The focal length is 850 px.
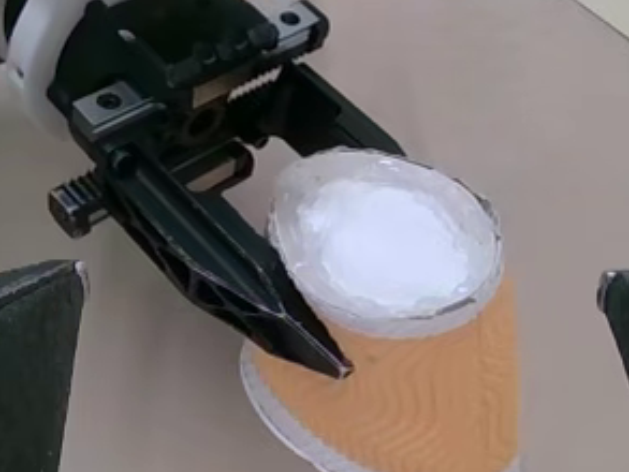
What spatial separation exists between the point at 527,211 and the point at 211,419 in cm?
14.4

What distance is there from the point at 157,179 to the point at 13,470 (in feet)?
0.47

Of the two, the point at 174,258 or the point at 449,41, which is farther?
the point at 449,41

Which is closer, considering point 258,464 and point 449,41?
point 258,464

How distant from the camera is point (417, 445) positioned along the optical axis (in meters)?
0.22

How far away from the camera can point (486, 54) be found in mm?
383

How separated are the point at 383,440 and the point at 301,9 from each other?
11.7 centimetres

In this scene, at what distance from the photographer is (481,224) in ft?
0.69

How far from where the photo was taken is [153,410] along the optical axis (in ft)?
0.82

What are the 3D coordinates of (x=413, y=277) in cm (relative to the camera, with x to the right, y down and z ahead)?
(2.3, 1.0, 19.8)

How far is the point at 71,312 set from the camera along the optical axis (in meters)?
0.10

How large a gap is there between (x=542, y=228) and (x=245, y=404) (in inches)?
5.14

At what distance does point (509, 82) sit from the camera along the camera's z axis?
1.214 ft

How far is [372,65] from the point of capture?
37.1 cm

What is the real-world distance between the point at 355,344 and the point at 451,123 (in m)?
0.17

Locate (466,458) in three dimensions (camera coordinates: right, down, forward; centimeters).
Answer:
(4.0, 5.9, 22.5)

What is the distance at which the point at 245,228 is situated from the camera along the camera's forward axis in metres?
0.21

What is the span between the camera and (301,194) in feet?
0.68

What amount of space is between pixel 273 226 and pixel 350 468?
0.248 feet

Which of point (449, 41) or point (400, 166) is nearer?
point (400, 166)

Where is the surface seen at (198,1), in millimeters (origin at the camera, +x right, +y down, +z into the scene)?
(-30, -62, 220)
